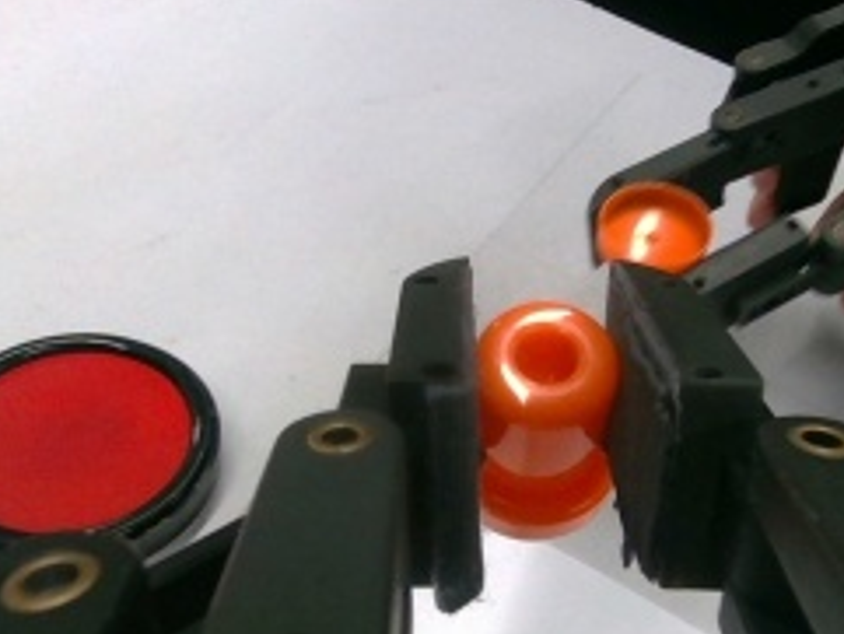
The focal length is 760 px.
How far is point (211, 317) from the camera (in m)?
0.238
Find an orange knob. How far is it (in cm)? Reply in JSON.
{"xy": [544, 352], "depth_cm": 10.1}
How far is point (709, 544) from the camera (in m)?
0.086
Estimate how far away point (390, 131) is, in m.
0.325
